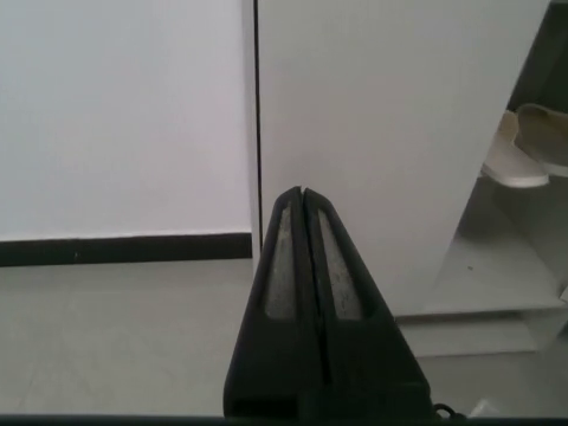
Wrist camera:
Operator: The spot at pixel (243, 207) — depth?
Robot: 760 millimetres from the camera.
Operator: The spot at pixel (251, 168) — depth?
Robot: 380 millimetres from the camera.
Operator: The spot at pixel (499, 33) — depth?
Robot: 331 millimetres from the camera.
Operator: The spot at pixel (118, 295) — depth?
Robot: 753 millimetres from the camera.
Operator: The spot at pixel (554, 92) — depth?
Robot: 625 millimetres from the camera.
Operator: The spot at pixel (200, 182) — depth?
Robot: 717 millimetres from the camera.
